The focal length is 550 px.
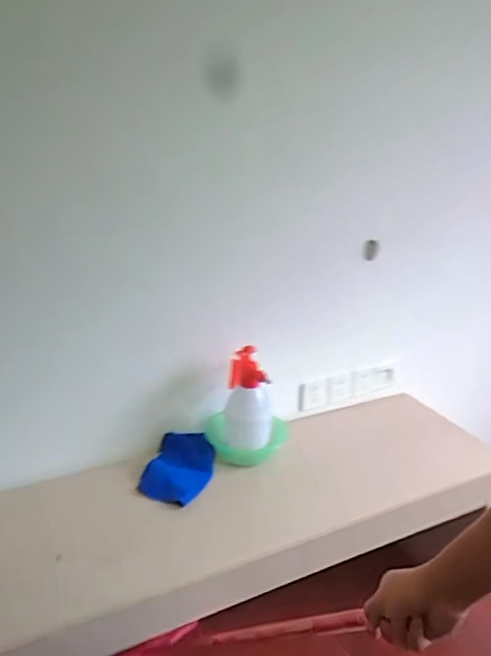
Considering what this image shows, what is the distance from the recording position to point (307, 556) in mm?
1133

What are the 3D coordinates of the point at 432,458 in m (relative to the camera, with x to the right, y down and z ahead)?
(0.470, 0.327, 1.362)

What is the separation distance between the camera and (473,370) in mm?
1725

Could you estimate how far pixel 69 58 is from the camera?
0.490 metres

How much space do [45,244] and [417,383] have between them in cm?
119.4

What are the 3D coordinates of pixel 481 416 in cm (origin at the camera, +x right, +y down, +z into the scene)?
(75.8, 28.3, 174.5)

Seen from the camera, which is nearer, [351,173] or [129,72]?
[129,72]

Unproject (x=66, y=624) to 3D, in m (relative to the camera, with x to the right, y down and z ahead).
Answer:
(-0.295, 0.486, 0.895)

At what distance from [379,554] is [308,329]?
22.42 inches

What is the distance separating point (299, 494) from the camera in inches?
48.04

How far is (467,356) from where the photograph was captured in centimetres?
171.2

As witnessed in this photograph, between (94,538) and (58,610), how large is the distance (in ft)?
0.576

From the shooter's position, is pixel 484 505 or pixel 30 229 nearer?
pixel 30 229

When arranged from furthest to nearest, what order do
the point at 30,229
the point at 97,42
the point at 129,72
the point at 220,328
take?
1. the point at 220,328
2. the point at 30,229
3. the point at 129,72
4. the point at 97,42

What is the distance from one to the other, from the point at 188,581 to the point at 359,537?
0.418 m

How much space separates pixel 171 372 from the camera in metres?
1.294

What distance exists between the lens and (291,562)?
3.670ft

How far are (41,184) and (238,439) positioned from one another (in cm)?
72.2

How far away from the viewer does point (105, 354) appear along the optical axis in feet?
3.837

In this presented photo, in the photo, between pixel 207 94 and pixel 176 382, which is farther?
pixel 176 382

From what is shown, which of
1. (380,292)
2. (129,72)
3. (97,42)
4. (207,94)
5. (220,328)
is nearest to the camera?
(97,42)

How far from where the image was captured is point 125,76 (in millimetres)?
559

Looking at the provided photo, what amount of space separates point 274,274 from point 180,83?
68.7 centimetres
